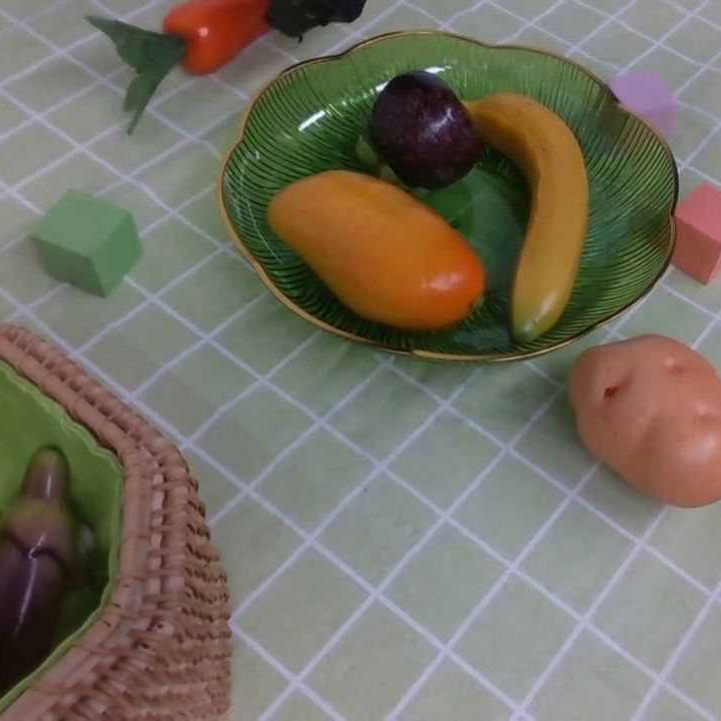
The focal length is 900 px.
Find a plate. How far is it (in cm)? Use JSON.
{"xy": [303, 126], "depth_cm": 53.0}
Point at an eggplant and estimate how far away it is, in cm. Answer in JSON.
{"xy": [0, 642], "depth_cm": 30.6}
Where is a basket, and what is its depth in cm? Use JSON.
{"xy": [143, 669], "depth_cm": 25.9}
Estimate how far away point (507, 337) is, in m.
0.473
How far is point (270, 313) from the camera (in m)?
0.485
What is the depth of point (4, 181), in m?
0.529
